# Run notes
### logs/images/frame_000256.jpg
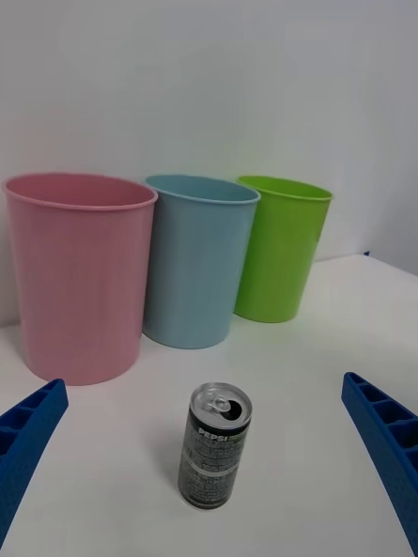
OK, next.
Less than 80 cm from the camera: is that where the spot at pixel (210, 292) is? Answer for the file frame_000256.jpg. yes
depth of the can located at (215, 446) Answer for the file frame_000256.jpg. roughly 29.1 cm
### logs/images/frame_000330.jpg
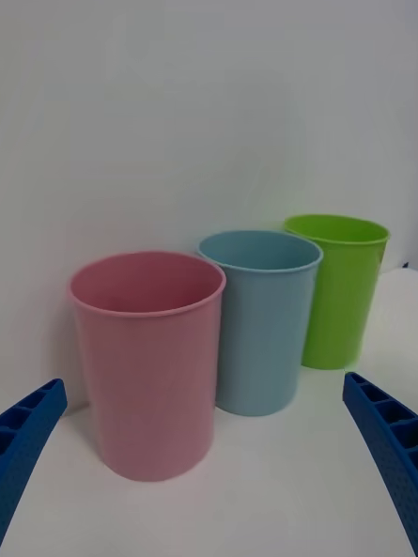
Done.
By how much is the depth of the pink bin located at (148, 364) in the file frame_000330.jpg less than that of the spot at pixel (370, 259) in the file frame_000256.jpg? 68.2 cm
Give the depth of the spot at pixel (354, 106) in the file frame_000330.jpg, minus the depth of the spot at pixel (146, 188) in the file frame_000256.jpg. 20.5 cm
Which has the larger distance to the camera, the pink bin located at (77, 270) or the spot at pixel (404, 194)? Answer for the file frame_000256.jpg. the spot at pixel (404, 194)
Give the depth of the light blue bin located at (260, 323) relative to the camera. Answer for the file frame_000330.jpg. roughly 44.6 cm
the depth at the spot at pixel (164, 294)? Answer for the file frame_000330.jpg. roughly 47.7 cm
